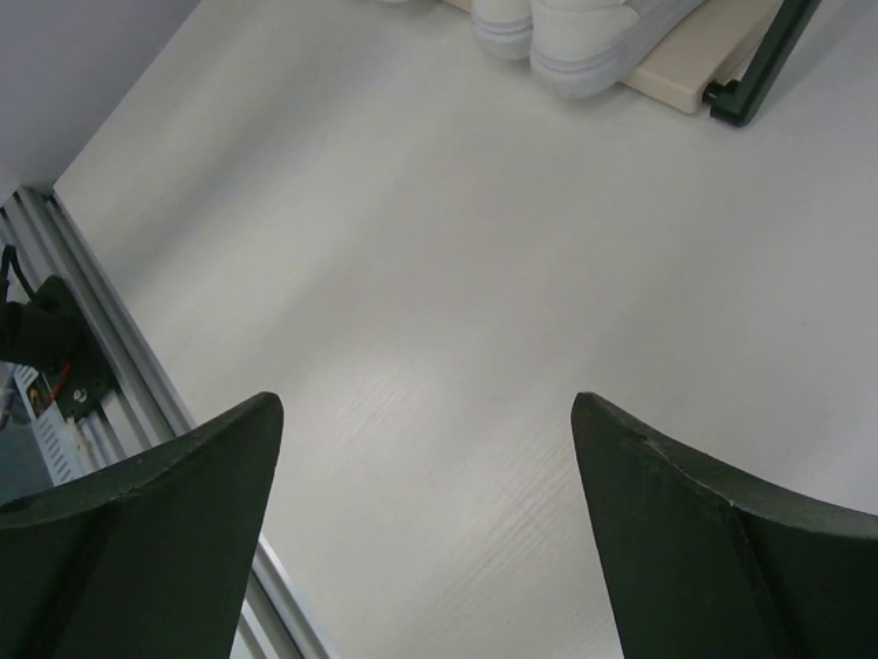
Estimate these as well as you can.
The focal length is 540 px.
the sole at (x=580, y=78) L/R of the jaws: right
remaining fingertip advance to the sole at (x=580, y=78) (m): 0.30
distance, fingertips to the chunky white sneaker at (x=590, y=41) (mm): 309
